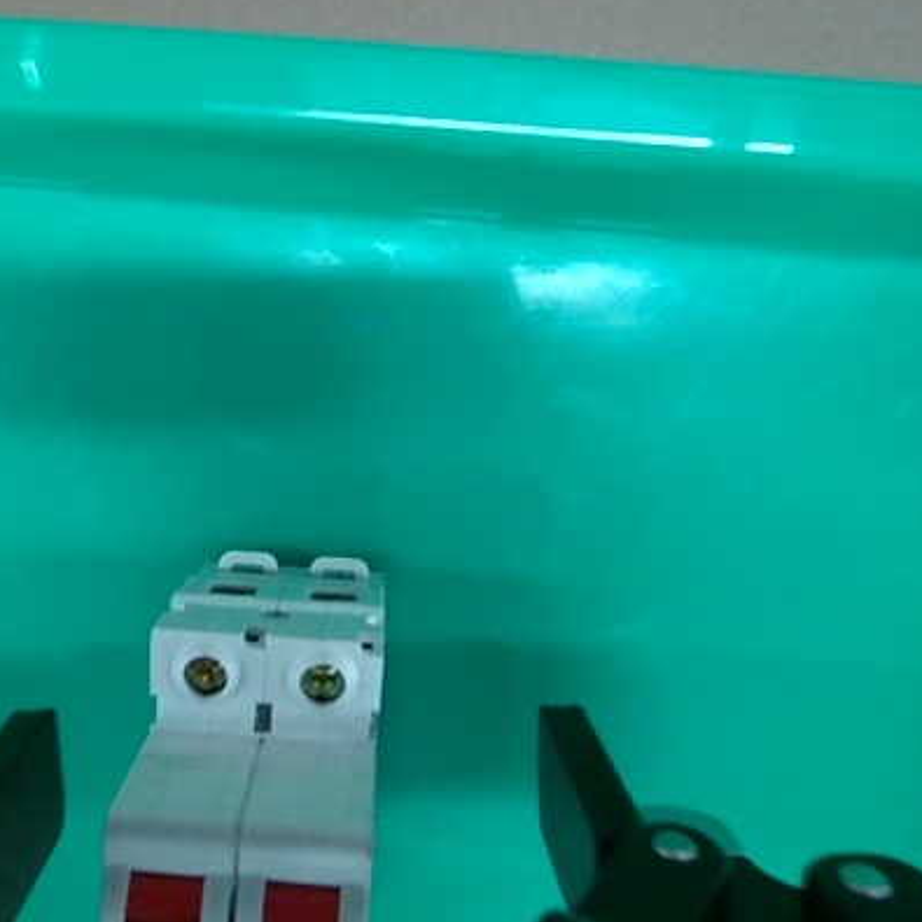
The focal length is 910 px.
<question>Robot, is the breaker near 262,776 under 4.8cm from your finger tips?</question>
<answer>Yes.</answer>
